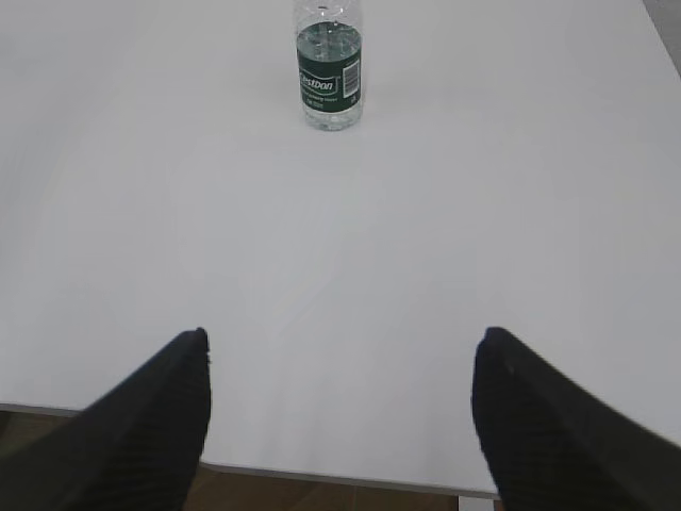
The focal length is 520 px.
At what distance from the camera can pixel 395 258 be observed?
41.2 centimetres

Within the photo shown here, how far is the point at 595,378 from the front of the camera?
0.35 m

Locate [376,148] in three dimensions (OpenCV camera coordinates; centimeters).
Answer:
(3.1, -8.3, 48.9)

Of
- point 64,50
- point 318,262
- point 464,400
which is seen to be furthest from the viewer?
point 64,50

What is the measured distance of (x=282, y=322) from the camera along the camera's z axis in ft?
1.25

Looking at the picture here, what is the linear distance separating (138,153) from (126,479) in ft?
1.51

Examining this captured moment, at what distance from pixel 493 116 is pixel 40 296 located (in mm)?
424

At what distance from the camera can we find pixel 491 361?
10.5 cm

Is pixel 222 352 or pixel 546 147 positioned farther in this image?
pixel 546 147

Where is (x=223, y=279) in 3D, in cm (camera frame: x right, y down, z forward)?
(-9.2, 3.3, 40.4)

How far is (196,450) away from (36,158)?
480 millimetres

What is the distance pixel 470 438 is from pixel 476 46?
0.43 meters

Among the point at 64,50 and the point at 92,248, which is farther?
the point at 64,50

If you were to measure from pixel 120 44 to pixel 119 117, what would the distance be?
132 millimetres

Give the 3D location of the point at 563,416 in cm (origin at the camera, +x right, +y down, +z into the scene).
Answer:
(3.3, 2.7, 8.0)

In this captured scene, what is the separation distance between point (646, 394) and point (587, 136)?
0.25 m

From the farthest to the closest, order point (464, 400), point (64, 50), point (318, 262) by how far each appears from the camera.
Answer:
point (64, 50), point (318, 262), point (464, 400)

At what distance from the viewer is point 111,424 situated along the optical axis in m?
0.08

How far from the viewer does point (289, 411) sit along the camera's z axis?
1.117ft

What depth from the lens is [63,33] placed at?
0.62 metres

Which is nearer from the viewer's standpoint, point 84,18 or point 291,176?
point 291,176

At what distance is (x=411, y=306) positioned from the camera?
1.263 feet

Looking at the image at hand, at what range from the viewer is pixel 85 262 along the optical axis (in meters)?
0.42
